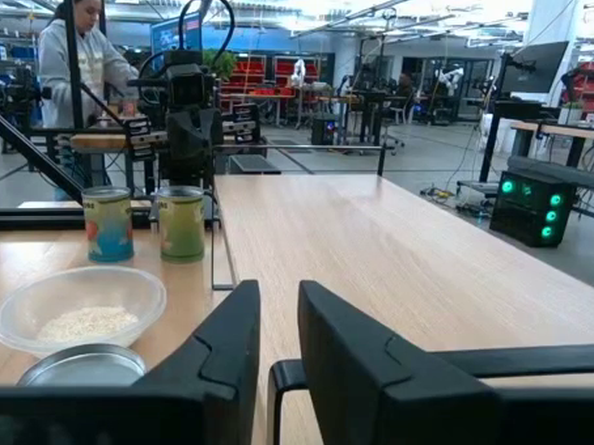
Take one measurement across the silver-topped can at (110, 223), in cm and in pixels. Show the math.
Actual size ≈ 6.4 cm
Edges: (85, 225), (131, 223)
Size in the image = √((131 - 85)² + (225 - 223)²) = 46 px
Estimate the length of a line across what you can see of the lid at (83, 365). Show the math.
Actual size ≈ 6.0 cm
Edges: (35, 365), (143, 365)
Size in the image = 143 - 35 = 108 px
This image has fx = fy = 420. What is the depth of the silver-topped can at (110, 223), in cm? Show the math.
Distance = focal length × actual size / size in the image = 420 × 6.4 / 46 = 58.4 cm
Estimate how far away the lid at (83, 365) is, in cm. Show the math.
Distance = focal length × actual size / size in the image = 420 × 6.0 / 108 = 23.3 cm
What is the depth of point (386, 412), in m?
0.060
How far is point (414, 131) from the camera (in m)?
5.269
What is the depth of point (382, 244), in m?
0.294
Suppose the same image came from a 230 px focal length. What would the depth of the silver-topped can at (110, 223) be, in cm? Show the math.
Distance = focal length × actual size / size in the image = 230 × 6.4 / 46 = 32.0 cm
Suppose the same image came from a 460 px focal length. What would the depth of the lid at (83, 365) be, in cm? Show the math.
Distance = focal length × actual size / size in the image = 460 × 6.0 / 108 = 25.6 cm
